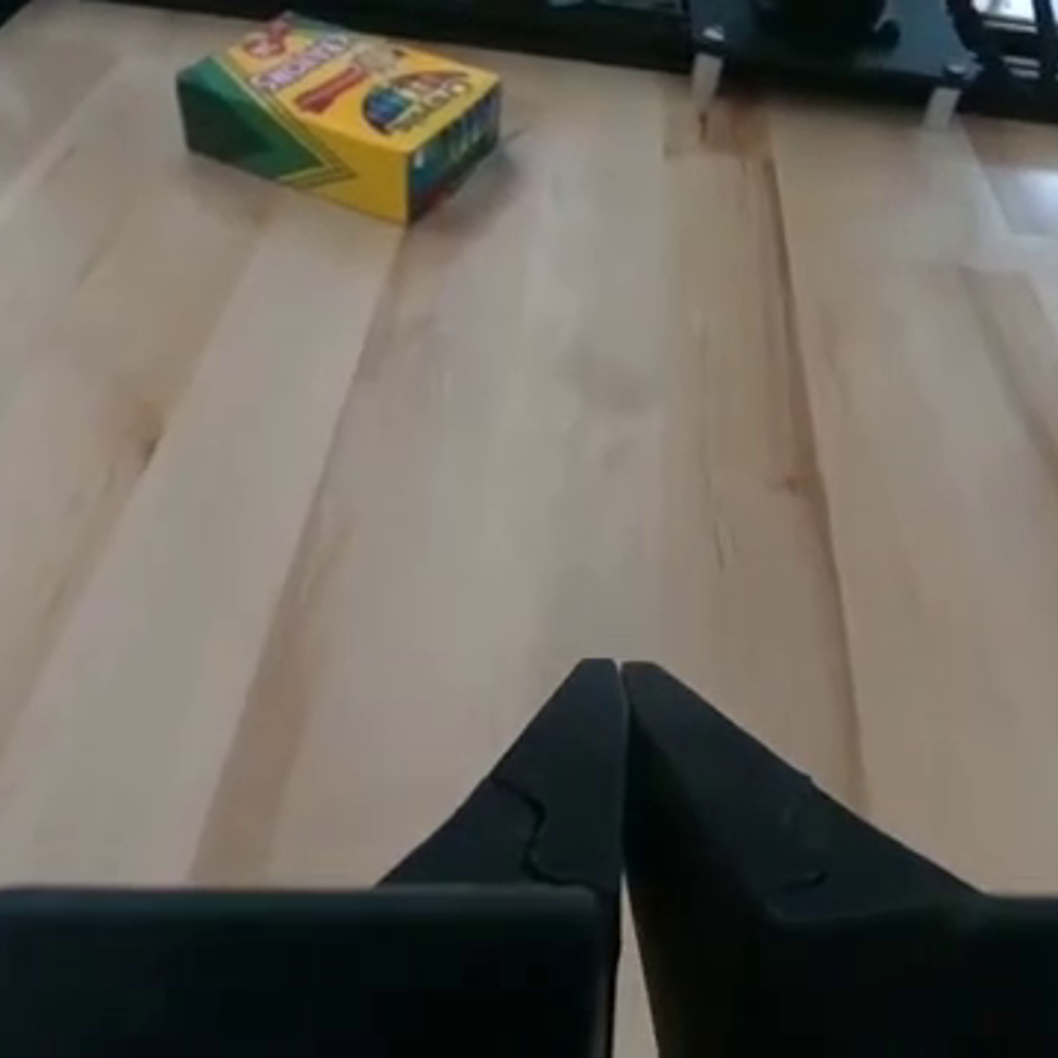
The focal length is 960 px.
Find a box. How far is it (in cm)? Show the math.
Location: (351, 116)
Endpoints: (193, 67), (478, 159)
Size in the image = √((478 − 193)² + (159 − 67)²) = 299 px
True size ≈ 10.7 cm
Depth = focal length × true size ÷ size in the image = 960 × 10.7 ÷ 299 = 34.4 cm
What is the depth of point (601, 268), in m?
0.331
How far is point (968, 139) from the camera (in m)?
0.423
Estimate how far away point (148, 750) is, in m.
0.201
